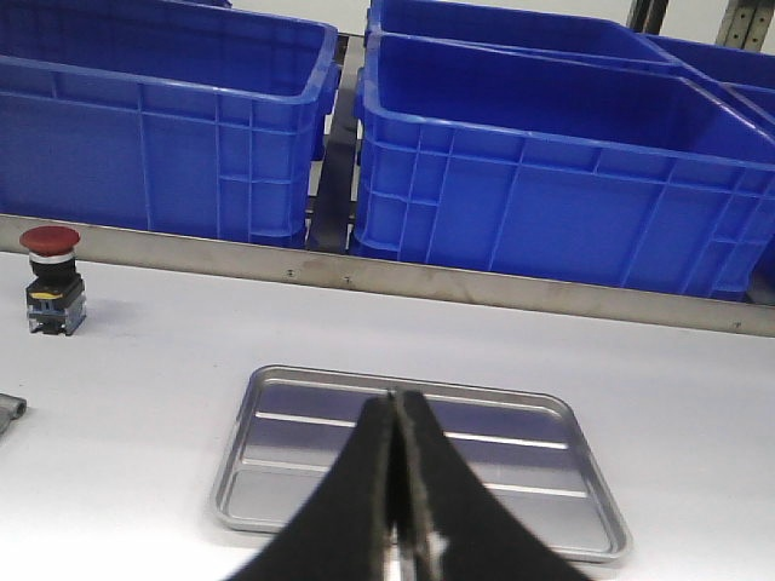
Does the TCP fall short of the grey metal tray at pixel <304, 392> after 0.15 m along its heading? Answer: Yes
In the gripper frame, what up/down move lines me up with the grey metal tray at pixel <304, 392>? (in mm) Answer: Shift 159 mm down.
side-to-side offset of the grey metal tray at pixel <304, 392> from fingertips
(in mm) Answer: Estimate: 62 mm to the left.
